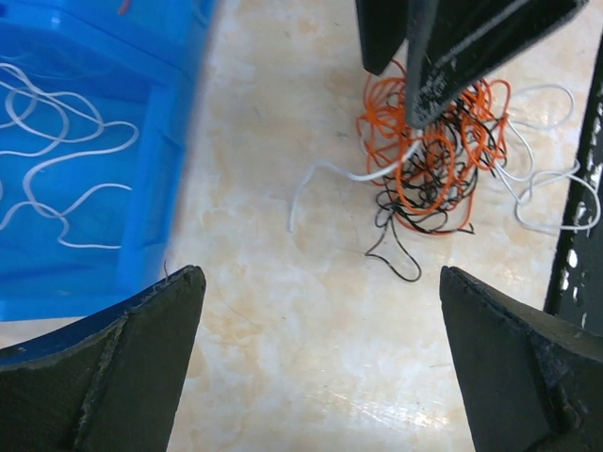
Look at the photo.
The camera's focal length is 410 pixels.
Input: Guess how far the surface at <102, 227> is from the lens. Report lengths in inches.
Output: It's about 12.0 in away.
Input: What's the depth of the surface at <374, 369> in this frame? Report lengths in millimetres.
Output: I'd say 289 mm.
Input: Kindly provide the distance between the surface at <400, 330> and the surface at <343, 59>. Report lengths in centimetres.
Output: I get 20.0 cm.
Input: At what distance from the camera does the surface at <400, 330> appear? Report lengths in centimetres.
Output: Somewhere near 28.8 cm.
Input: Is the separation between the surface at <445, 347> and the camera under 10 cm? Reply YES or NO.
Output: NO
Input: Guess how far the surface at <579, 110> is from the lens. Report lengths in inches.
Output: Its depth is about 10.9 in.
